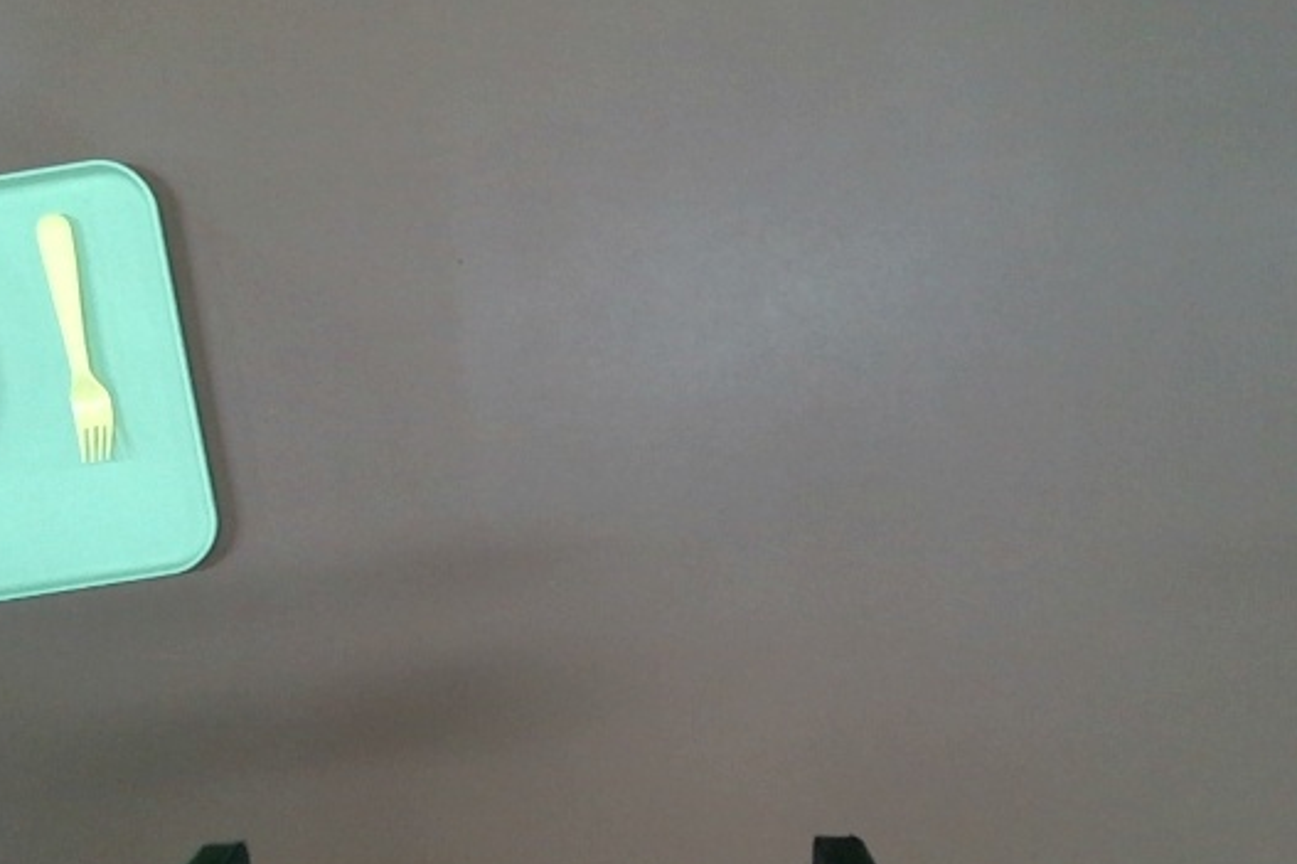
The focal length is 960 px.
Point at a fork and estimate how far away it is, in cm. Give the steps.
Location: (75, 336)
Edge pixels: (54, 216), (103, 462)
Apparent size = sqrt((103 - 54)^2 + (462 - 216)^2) = 251 px
Physical size ≈ 15.8 cm
Depth = focal length * physical size / apparent size = 960 * 15.8 / 251 = 60.4 cm
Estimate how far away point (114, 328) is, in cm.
60.7
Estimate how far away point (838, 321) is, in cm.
60.6
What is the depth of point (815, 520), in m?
0.62
